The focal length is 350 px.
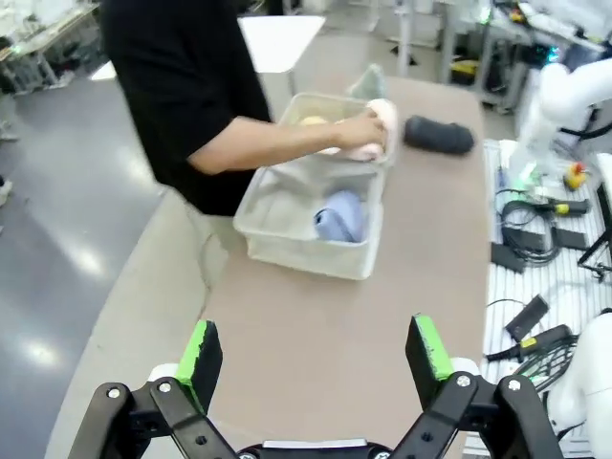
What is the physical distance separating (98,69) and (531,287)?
4.658 metres

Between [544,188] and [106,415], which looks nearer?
[106,415]

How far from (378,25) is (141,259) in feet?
11.044

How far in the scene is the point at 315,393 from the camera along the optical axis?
2.009 ft

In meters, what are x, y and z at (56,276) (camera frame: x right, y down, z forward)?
(-1.643, 0.289, 1.861)

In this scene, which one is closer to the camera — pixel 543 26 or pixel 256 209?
pixel 256 209

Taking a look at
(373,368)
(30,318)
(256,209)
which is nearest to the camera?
(373,368)

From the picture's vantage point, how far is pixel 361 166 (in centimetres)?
74.5

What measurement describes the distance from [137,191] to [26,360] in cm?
138.2

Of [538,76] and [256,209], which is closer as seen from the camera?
[256,209]

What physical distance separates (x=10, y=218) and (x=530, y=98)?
4.180m

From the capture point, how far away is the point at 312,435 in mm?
568

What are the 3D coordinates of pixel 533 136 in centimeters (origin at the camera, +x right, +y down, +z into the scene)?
(69.3, -29.5, 87.0)

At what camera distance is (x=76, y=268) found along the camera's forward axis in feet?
6.170

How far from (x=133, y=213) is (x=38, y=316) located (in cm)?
95.8

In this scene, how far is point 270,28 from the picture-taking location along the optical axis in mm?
1465

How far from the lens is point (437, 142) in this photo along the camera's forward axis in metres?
0.879

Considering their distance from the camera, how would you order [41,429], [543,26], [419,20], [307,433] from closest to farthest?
1. [307,433]
2. [41,429]
3. [543,26]
4. [419,20]

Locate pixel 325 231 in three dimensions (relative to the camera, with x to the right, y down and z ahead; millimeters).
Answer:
(35, -2, 621)

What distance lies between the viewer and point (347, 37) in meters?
3.169

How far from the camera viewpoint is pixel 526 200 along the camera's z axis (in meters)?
0.965

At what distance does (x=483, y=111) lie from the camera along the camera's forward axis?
2334mm

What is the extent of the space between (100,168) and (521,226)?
274.2 cm
